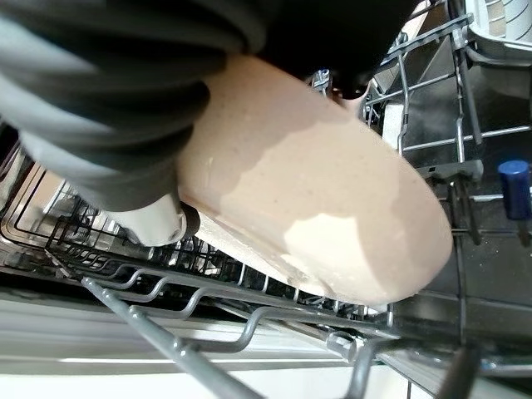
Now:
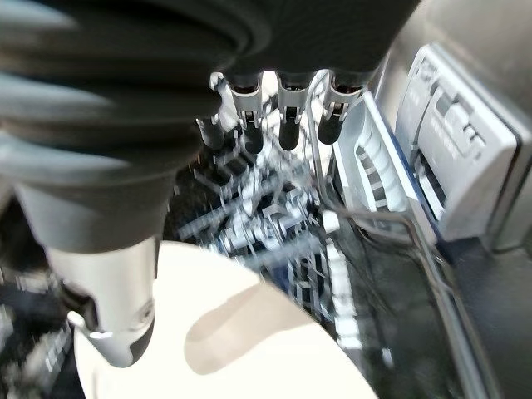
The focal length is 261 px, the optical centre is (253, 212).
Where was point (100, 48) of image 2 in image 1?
on the gripper
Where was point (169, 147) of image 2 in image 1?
on the gripper
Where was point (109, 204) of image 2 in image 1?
on the gripper
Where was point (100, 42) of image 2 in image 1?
on the gripper
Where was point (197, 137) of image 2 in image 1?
on the gripper
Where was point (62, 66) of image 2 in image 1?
on the gripper
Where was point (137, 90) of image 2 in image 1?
on the gripper
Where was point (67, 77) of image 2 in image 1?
on the gripper
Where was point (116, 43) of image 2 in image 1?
on the gripper
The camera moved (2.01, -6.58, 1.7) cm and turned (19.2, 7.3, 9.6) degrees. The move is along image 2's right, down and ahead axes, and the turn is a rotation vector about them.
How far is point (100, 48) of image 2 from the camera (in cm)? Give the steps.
Same point in image 1: it moves with the camera, so can't triangulate
Depth by eye ~ 4.1 cm
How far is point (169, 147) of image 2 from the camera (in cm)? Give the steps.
Same point in image 1: it moves with the camera, so can't triangulate
Depth by eye ~ 5.7 cm
